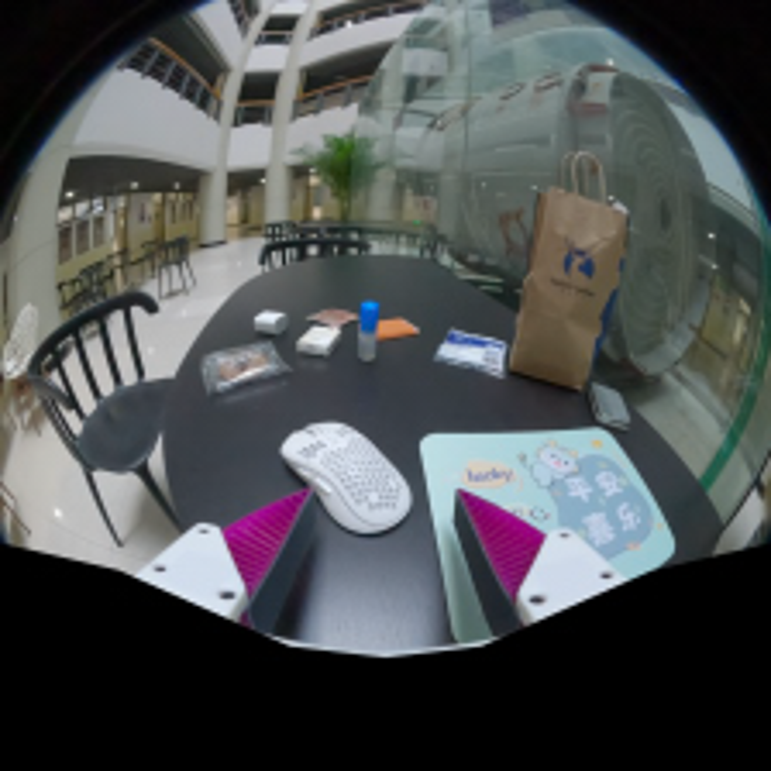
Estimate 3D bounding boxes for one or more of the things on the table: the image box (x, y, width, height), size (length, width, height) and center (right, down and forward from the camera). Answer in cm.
- white computer mouse: [279, 423, 134, 111]; [11.0, 5.7, 3.3]; [-3.3, 7.1, 23.1] cm

